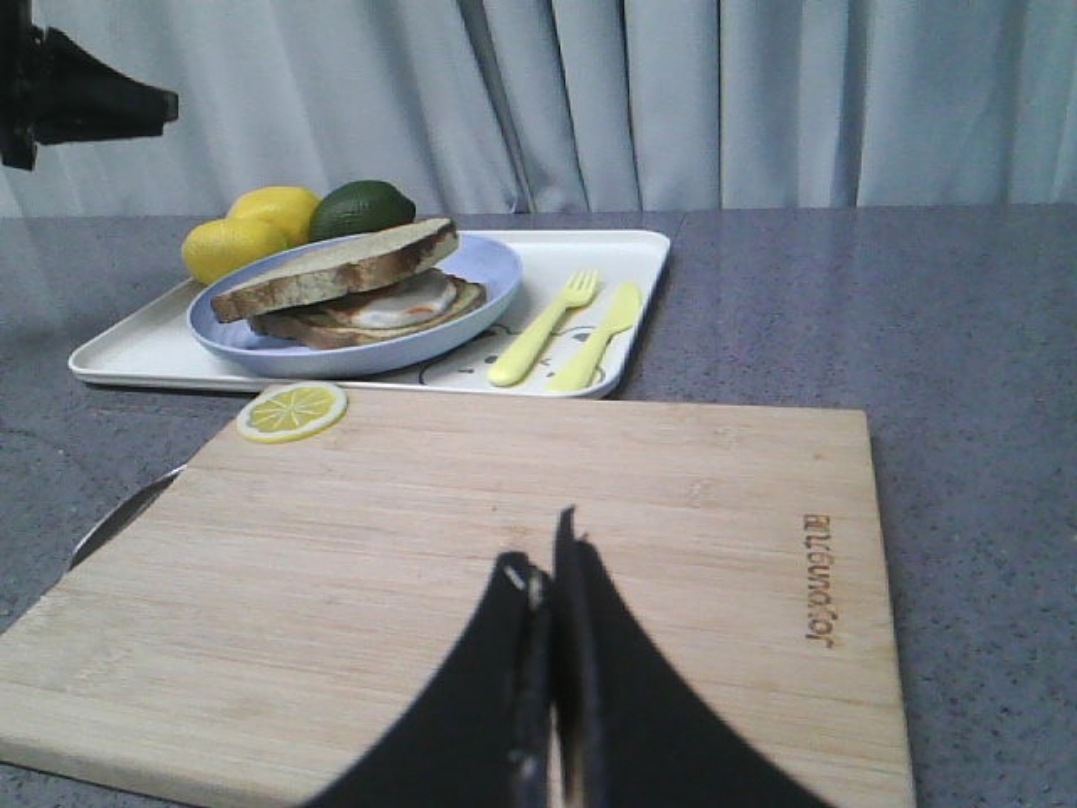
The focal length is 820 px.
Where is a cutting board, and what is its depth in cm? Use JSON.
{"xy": [248, 635], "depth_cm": 30.7}
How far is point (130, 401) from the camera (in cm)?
53.9
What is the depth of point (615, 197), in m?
0.73
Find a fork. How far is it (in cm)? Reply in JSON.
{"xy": [514, 362], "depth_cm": 48.4}
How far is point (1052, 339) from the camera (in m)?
0.46
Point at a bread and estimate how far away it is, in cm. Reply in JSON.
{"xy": [379, 260], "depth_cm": 48.5}
